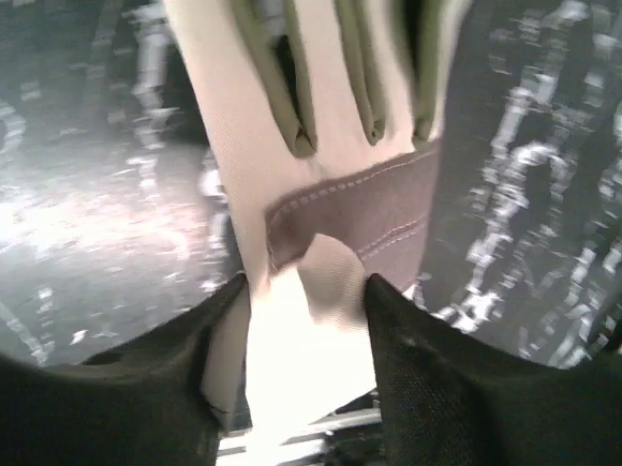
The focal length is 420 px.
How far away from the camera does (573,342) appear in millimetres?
376

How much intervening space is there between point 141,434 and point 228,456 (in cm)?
27.3

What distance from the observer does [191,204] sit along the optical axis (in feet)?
0.654

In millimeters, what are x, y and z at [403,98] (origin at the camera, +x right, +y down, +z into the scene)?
(45, -65, 201)

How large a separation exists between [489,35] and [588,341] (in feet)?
1.030

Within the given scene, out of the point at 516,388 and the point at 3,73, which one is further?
the point at 3,73

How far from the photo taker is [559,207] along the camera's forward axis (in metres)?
0.284

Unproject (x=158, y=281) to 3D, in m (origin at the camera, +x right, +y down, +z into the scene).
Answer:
(-0.077, 0.024, 0.212)

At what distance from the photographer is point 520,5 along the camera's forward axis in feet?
0.673

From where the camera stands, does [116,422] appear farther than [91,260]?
No

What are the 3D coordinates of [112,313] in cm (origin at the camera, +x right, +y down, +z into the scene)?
(-10.0, 4.0, 21.2)

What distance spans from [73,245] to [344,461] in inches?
10.37

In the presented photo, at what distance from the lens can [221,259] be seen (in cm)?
21.9

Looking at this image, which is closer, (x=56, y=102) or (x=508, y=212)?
(x=56, y=102)

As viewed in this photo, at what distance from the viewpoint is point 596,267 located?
332 millimetres

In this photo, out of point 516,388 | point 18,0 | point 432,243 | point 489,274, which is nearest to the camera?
point 516,388

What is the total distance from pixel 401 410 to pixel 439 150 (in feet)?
0.555

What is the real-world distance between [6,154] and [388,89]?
0.535 ft

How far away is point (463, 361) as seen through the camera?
0.241 feet

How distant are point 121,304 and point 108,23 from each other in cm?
12.9

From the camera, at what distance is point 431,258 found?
0.268 meters

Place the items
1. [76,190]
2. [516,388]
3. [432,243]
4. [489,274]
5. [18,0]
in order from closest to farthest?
[516,388], [18,0], [76,190], [432,243], [489,274]

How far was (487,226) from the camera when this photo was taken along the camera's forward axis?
270 mm
